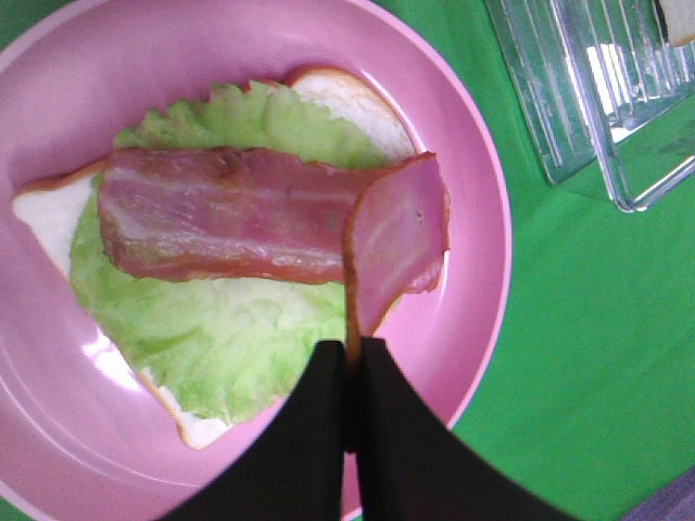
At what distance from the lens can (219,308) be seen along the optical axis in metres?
0.19

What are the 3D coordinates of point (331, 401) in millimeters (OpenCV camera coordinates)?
(-2, 27, 90)

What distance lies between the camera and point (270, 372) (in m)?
0.20

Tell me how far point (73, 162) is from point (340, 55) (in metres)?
0.10

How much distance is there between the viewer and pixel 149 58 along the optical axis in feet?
0.60

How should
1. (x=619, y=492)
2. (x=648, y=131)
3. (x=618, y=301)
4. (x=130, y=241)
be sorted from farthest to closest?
1. (x=619, y=492)
2. (x=618, y=301)
3. (x=648, y=131)
4. (x=130, y=241)

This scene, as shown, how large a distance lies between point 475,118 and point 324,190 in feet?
0.23

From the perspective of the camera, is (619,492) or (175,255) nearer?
(175,255)

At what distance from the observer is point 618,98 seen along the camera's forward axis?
282 millimetres

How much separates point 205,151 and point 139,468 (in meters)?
0.12

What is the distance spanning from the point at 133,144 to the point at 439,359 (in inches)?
6.10

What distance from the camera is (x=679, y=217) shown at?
315 millimetres

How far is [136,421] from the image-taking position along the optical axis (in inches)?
7.99

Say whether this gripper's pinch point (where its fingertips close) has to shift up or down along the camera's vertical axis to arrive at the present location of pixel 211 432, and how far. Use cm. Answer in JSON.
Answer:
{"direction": "down", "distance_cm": 4.0}

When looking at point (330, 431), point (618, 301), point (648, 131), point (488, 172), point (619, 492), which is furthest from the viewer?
point (619, 492)

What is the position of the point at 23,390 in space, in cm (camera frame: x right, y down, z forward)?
(-10.7, 5.1, 18.0)

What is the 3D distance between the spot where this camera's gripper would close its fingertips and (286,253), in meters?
0.07

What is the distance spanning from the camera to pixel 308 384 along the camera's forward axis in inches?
3.76

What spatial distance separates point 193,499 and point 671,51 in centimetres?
32.7

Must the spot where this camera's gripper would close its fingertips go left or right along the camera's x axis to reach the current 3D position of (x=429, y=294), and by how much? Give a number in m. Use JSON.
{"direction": "right", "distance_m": 0.038}

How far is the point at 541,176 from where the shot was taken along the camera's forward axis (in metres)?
0.27

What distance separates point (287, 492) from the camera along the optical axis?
6.5 cm

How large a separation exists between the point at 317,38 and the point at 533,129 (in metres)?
0.12

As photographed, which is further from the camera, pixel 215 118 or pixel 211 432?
pixel 211 432

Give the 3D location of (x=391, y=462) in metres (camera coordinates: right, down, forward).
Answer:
(0.006, 0.030, 0.072)

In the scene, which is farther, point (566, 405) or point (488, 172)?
point (566, 405)

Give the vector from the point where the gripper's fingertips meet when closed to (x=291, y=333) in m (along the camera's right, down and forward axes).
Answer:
(-0.020, 0.004, 0.079)
